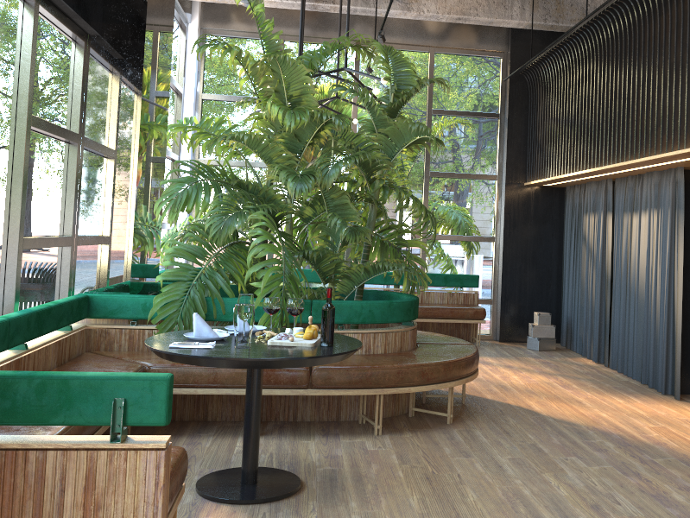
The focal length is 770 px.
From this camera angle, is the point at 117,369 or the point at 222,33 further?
the point at 222,33

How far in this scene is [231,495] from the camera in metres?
3.95

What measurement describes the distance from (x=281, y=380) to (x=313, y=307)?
0.67m

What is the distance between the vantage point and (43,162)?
494cm

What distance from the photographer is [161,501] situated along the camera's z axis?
260cm

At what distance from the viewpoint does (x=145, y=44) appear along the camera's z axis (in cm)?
549

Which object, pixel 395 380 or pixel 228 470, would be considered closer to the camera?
pixel 228 470

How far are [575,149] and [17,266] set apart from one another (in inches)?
218

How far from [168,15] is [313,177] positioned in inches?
72.8

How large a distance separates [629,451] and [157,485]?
3375 millimetres

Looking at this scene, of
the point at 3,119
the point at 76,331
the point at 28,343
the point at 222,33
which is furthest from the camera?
the point at 222,33

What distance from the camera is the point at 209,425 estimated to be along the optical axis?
5381 millimetres

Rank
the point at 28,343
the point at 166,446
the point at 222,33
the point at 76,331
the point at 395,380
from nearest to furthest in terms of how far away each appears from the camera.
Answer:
the point at 166,446, the point at 28,343, the point at 395,380, the point at 76,331, the point at 222,33

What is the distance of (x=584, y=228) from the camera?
347 inches

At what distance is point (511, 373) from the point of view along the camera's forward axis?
24.8 feet

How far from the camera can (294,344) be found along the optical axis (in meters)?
3.95

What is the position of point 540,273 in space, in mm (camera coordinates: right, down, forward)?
(2519, 190, 9748)

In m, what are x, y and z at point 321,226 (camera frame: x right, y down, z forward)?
(-0.17, -0.25, 5.89)

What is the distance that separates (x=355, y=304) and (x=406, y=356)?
516 millimetres

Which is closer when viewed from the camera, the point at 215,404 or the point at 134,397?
the point at 134,397

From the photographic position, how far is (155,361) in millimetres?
5049

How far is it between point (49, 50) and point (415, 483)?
11.2 feet

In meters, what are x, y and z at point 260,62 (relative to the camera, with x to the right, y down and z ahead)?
(-0.64, -1.48, 5.76)
